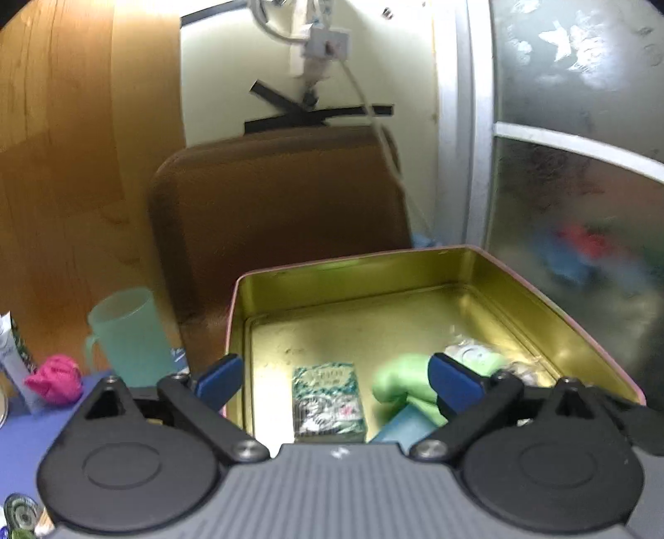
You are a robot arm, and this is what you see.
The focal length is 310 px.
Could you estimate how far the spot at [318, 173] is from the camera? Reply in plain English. The estimated depth of the spot at [318, 173] from the camera is 0.384 meters.
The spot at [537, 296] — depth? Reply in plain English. The spot at [537, 296] lies at roughly 0.262 meters from the camera.
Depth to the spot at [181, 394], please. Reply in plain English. The spot at [181, 394] sits 0.077 meters from the camera.
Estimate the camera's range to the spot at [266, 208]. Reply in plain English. Along the camera's viewing axis, the spot at [266, 208] is 0.370 meters out.
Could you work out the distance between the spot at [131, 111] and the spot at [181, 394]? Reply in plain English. A straight line from the spot at [131, 111] to the spot at [181, 394] would be 0.362 meters long.
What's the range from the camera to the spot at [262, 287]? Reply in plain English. The spot at [262, 287] appears at a camera distance of 0.346 meters.
